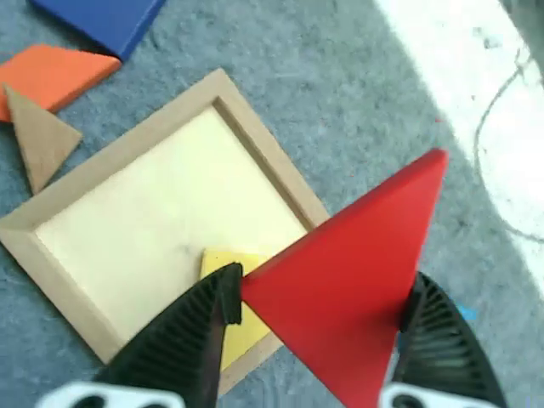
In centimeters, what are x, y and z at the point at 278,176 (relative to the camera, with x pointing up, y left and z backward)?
(1.3, 0.1, -18.2)

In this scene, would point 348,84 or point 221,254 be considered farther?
point 348,84

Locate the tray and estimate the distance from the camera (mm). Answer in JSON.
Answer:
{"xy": [268, 156], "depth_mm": 181}

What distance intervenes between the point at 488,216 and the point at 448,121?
0.06 metres

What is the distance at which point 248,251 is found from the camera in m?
0.18

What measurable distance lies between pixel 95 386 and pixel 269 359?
0.404ft

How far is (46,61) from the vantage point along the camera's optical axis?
0.16m

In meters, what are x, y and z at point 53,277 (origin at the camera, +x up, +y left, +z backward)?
(-0.031, 0.095, -0.161)

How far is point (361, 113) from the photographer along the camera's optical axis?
201 millimetres

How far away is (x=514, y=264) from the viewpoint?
8.61 inches

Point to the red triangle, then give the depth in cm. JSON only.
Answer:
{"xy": [349, 280], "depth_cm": 11.0}

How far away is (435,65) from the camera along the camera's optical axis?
210 mm

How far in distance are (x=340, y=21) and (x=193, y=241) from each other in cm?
13.5

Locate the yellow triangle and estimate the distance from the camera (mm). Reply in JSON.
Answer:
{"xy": [252, 327], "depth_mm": 176}

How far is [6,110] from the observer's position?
15.7cm

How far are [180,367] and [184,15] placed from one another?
16.2 cm

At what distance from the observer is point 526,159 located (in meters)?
0.22

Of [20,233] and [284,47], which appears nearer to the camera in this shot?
[20,233]

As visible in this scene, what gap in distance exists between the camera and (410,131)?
0.676 feet
